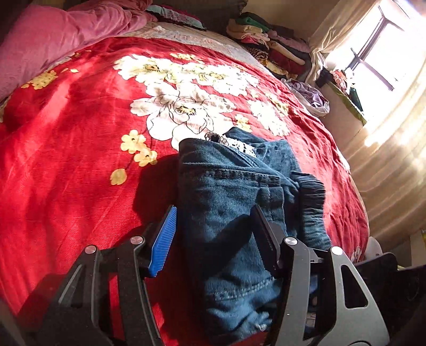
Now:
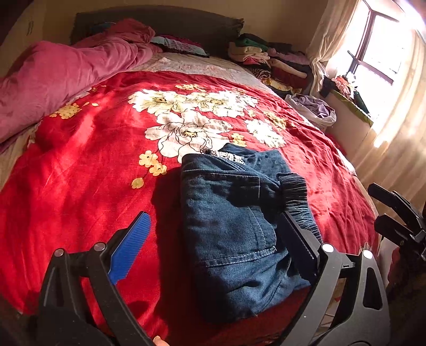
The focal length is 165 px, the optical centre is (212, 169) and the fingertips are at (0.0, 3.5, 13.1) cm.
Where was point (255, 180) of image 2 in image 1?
[275, 180]
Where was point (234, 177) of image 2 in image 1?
[253, 176]
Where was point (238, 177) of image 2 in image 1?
[258, 175]
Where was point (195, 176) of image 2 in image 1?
[200, 174]
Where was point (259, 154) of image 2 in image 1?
[269, 145]
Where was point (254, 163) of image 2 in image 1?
[263, 155]
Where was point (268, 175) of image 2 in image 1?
[280, 172]
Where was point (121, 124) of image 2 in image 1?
[102, 94]
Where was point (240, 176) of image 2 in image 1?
[259, 174]
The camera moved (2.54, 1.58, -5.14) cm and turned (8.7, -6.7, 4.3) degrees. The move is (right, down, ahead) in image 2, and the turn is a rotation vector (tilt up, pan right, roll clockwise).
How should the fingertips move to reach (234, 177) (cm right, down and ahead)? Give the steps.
In image 1: (253, 176)
Lens distortion: small
Without the rotation = (253, 176) rotated by (-8.7, 6.7, -4.3) degrees = (277, 198)
Parallax in x = 277 − 234 = 43 px
Pixels from centre = 277 − 212 = 65 px
Depth = (focal length × move right − pixels from centre × move ahead) / parallax = (165 × 2.54 − 65 × (-5.14)) / 43 = (419.1 − (-334.1)) / 43 = 753.2 / 43 = 17.5 cm
Right of the camera = (x − centre x) × depth / focal length = (234 − 212) × 17.5 / 165 = 2.3 cm
Down from the camera = (y − centre y) × depth / focal length = (177 − 169) × 17.5 / 165 = 0.8 cm
Offset = (right, down, depth) − fingertips = (2.3, 0.8, 17.5) − (0.0, 3.5, 13.1) = (2.3, -2.7, 4.4) cm
Between the fingers? no
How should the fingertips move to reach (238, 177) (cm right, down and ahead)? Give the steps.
In image 1: (258, 175)
Lens distortion: small
Without the rotation = (258, 175) rotated by (-8.7, 6.7, -4.3) degrees = (282, 197)
Parallax in x = 282 − 238 = 44 px
Pixels from centre = 282 − 212 = 70 px
Depth = (focal length × move right − pixels from centre × move ahead) / parallax = (165 × 2.54 − 70 × (-5.14)) / 44 = (419.1 − (-359.8)) / 44 = 778.9 / 44 = 17.7 cm
Right of the camera = (x − centre x) × depth / focal length = (238 − 212) × 17.7 / 165 = 2.8 cm
Down from the camera = (y − centre y) × depth / focal length = (177 − 169) × 17.7 / 165 = 0.9 cm
Offset = (right, down, depth) − fingertips = (2.8, 0.9, 17.7) − (0.0, 3.5, 13.1) = (2.8, -2.6, 4.6) cm
Between the fingers? no
